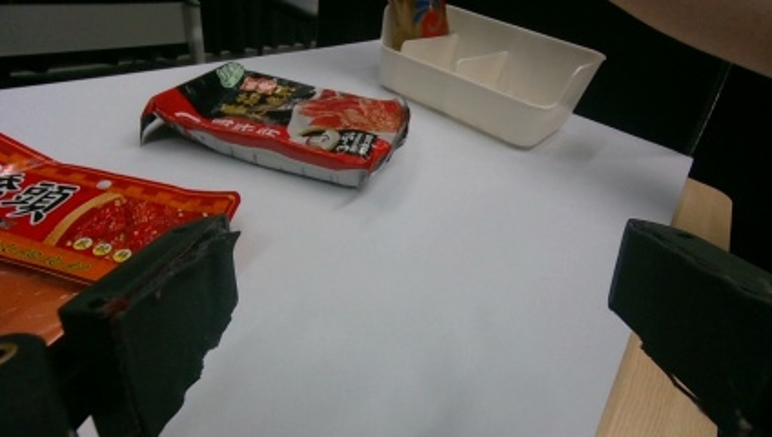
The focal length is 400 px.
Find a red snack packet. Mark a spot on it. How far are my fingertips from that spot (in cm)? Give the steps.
Where the fingertips would meet: pixel (419, 245), depth ≈ 11.4 cm
Red snack packet: pixel (323, 133), depth ≈ 30.9 cm
Ahead = object depth - fingertip depth = 30.9 - 11.4 = 19.5 cm
Right of the fingertips ≈ -5.9 cm
Down from the fingertips ≈ -7.4 cm
Distance = √(ahead² + right² + down²) = √(19.5² + (-5.9)² + (-7.4)²) = 21.7 cm
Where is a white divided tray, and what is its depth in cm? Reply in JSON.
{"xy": [503, 77], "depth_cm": 52.1}
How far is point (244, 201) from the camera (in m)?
0.275
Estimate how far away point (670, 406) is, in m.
0.205
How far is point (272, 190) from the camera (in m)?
0.290
